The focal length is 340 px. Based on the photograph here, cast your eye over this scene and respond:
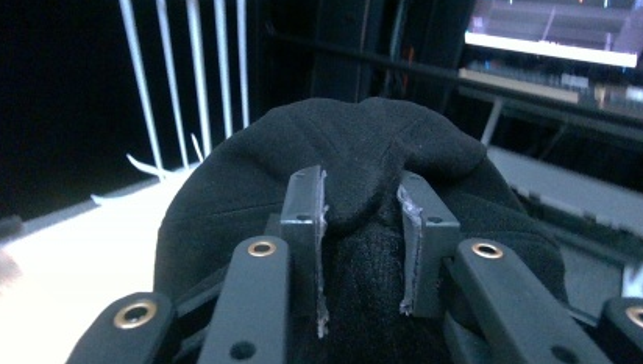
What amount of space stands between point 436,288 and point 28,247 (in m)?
0.686

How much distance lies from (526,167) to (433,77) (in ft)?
2.978

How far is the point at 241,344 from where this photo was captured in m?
0.050

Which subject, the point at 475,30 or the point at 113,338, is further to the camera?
the point at 475,30

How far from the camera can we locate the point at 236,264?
67 mm

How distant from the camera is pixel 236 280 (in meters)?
0.063

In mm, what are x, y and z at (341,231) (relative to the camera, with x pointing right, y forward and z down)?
(5, 94, 14)

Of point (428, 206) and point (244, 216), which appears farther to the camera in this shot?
point (244, 216)

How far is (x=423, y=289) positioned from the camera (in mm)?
80

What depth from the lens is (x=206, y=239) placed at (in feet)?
0.389

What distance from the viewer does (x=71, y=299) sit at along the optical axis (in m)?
0.471

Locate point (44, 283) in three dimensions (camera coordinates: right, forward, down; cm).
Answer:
(-40.1, 48.7, 14.7)

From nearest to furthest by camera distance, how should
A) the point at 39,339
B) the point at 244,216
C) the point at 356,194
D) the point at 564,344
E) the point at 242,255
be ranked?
the point at 564,344
the point at 242,255
the point at 356,194
the point at 244,216
the point at 39,339

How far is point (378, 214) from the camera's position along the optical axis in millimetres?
99

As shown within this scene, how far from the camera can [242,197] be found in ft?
0.429

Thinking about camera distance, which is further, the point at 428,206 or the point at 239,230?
the point at 239,230

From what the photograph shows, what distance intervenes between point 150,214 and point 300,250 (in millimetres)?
666

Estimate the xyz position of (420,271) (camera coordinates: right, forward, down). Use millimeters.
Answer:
(23, 80, 21)

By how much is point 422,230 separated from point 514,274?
0.067ft

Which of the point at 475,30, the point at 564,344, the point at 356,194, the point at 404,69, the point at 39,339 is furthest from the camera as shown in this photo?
the point at 475,30

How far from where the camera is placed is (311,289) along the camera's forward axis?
0.080m

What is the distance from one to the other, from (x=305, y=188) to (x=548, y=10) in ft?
5.101

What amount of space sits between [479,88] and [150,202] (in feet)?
3.110
